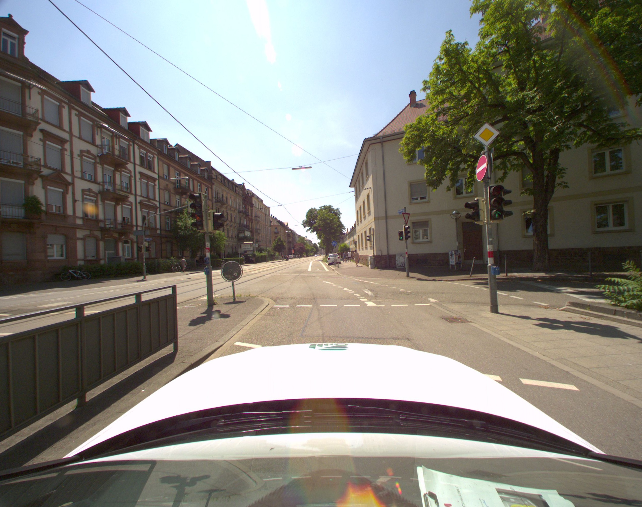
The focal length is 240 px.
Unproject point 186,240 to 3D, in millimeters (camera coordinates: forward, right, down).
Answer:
(31775, -18334, -1552)

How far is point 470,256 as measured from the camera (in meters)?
17.4

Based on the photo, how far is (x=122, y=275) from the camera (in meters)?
22.2

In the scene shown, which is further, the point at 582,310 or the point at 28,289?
the point at 28,289

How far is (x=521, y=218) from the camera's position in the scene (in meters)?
15.3

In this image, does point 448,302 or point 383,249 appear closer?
point 448,302

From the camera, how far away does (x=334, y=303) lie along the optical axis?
24.2 ft

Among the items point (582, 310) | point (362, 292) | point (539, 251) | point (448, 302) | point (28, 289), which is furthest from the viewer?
point (28, 289)

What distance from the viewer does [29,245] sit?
17.9 metres

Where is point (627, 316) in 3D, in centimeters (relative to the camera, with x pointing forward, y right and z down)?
(456, 573, 122)

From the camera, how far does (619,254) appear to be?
42.5 ft

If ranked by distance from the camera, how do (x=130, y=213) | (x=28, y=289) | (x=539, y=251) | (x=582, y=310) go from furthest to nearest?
(x=130, y=213)
(x=28, y=289)
(x=539, y=251)
(x=582, y=310)

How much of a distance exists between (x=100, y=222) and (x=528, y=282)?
3372cm

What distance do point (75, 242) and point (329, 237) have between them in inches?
1419

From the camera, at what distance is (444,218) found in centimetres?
1746

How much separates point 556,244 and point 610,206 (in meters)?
2.96

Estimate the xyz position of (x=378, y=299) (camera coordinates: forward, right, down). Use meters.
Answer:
(8.08, 1.77, 1.56)

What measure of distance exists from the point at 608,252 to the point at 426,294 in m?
12.9

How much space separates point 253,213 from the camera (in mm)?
72118

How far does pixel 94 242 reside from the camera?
23.1 metres

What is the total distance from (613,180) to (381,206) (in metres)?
12.8

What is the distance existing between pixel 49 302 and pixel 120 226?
68.0ft

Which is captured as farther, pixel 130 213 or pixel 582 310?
pixel 130 213
